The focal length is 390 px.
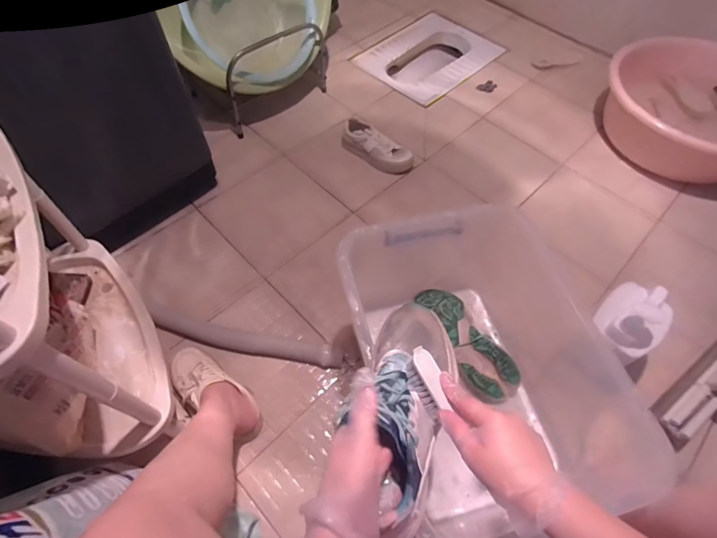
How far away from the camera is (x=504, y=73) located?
4.673 ft

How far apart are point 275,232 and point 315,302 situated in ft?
0.741

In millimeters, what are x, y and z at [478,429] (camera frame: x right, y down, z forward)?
(117, 158, 386)

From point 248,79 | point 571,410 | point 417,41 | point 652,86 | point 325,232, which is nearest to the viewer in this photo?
point 571,410

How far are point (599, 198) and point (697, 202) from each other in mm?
252

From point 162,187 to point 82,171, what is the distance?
0.173 meters

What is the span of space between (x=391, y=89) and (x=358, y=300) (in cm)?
104.0

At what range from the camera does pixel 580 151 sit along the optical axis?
119.9 centimetres

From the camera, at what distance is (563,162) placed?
1.187 m

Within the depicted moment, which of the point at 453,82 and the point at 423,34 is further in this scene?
the point at 423,34

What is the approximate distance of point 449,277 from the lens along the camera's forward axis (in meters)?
0.886

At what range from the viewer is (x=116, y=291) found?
87.4 centimetres

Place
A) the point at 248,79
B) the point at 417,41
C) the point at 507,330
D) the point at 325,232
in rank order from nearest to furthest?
the point at 507,330 < the point at 325,232 < the point at 248,79 < the point at 417,41

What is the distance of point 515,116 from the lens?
1.278 metres

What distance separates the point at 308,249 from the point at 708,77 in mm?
1350

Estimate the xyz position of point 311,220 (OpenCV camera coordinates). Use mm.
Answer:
(-125, -128, 1039)

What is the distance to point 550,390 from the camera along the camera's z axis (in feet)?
2.612

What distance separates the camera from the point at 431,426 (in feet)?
1.434

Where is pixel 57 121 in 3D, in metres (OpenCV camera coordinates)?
(-0.590, -0.288, 0.773)

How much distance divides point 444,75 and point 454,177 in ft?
1.671

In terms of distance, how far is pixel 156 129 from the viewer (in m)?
0.915

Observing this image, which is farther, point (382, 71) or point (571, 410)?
point (382, 71)
